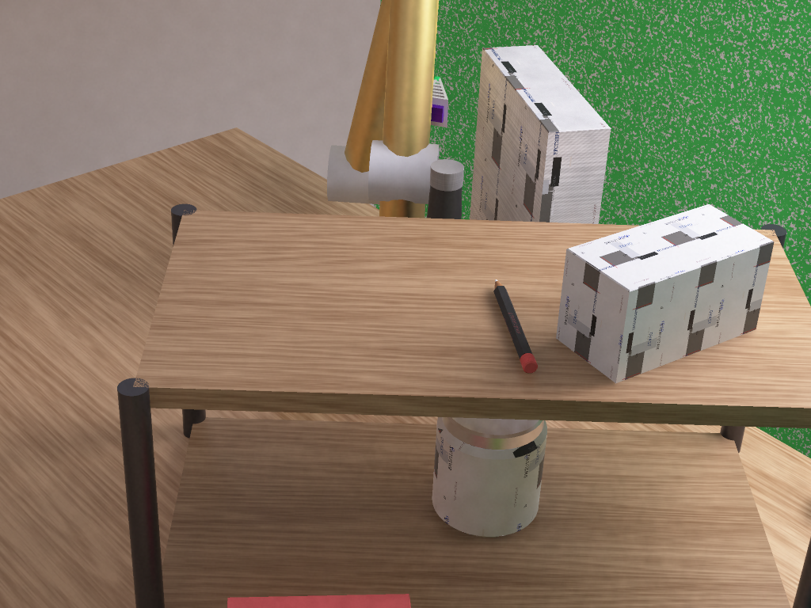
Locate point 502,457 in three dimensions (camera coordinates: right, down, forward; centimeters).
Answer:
(7.6, 12.1, 108.0)

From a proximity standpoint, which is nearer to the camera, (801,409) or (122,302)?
(801,409)

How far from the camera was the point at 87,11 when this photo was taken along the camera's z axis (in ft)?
14.798

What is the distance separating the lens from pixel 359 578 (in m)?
1.082

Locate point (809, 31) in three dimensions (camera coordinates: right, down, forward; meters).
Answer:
(0.417, -0.282, 1.417)

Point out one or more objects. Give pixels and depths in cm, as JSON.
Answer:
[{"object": "box", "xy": [662, 291], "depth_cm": 93.0}, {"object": "jar", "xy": [488, 473], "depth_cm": 108.7}]

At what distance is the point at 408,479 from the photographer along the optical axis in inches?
46.81

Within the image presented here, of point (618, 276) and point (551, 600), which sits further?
point (551, 600)

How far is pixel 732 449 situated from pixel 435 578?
32.7cm

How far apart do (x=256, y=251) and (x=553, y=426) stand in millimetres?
365

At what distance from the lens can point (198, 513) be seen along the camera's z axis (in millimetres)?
1140

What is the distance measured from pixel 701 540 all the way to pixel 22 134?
2.935 meters

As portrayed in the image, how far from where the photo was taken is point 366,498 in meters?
1.165

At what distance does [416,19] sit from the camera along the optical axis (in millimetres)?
1265

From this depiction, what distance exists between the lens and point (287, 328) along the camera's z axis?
993 millimetres

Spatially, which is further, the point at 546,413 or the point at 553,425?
the point at 553,425

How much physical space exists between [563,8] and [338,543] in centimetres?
81.9

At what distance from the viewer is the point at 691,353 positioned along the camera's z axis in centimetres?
98.3
